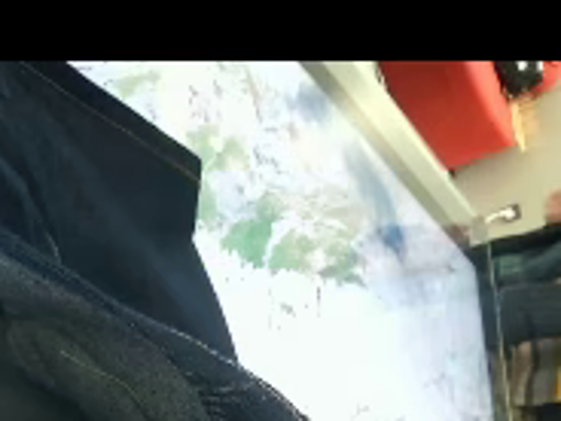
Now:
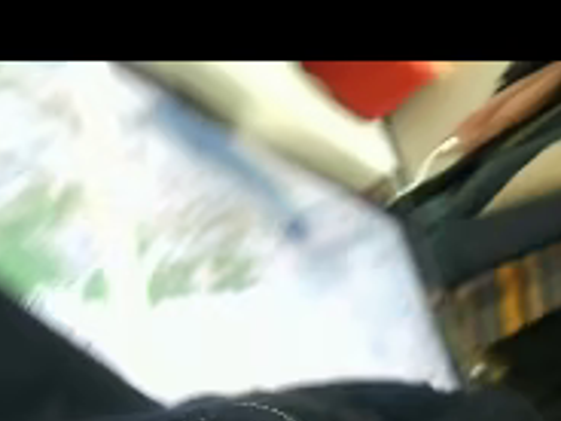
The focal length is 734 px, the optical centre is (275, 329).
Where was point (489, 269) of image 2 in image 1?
[554, 336]
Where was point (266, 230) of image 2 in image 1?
[372, 236]
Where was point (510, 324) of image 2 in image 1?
out of view
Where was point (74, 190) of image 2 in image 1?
[227, 146]
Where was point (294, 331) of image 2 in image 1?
[378, 339]
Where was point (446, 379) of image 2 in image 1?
out of view
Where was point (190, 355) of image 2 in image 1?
[293, 332]
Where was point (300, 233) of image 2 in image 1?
[398, 248]
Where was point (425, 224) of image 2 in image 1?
[496, 277]
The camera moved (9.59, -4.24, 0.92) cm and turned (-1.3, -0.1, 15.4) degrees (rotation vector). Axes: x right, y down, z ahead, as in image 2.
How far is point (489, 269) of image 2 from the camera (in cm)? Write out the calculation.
In image 1: (554, 336)
Lens distortion: small
With the camera's turn undone = (554, 336) rotated by (1.3, 0.1, -15.4) degrees = (545, 245)
Disparity in x = 545 - 489 = 56 px
Pixels from centre = 545 - 275 = 270 px
Depth = (focal length * move right - pixels from centre * move ahead) / disparity = (734 * 9.59 - 270 * 0.92) / 56 = (7039.06 - 248.4) / 56 = 6790.66 / 56 = 121.3 cm
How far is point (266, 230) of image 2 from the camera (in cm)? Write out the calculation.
In image 1: (372, 236)
Lens distortion: small
With the camera's turn undone = (372, 236) rotated by (1.3, 0.1, -15.4) degrees = (343, 196)
Disparity in x = 343 - 266 = 77 px
Pixels from centre = 343 - 275 = 68 px
Depth = (focal length * move right - pixels from centre * move ahead) / disparity = (734 * 9.59 - 68 * 0.92) / 77 = (7039.06 - 62.56) / 77 = 6976.5 / 77 = 90.6 cm
